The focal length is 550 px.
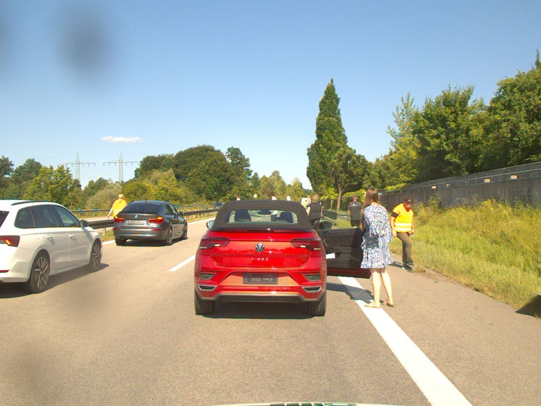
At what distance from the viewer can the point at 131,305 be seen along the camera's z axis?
26.7 feet

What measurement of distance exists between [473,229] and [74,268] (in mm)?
14823

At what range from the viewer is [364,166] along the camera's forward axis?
5261cm

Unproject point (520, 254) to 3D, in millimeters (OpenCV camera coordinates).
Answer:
(6544, 1277, 14110)

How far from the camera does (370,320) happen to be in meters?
7.13

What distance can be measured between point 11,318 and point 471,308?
6358 millimetres

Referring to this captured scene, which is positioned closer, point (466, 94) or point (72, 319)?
point (72, 319)

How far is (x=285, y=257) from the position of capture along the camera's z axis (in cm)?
679

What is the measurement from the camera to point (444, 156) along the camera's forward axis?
3137cm

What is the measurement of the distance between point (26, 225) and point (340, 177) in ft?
156

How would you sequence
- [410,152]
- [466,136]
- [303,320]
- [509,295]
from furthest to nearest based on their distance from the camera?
[410,152], [466,136], [509,295], [303,320]

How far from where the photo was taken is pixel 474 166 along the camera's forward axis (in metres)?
28.7

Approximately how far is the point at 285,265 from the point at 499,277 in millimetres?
5272

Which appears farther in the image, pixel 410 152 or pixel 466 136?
pixel 410 152

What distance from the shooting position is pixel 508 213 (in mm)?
18199

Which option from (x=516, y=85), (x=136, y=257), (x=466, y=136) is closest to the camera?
(x=136, y=257)

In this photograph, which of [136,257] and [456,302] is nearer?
[456,302]

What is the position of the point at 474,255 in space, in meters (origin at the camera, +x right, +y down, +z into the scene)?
(5.35, 1.32, 14.16)

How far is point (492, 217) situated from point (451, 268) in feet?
26.5

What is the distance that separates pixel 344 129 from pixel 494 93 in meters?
43.0

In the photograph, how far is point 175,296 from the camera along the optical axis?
884 centimetres

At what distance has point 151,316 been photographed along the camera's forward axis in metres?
7.26

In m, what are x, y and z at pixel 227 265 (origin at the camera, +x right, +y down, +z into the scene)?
(-0.54, 0.74, 6.84)
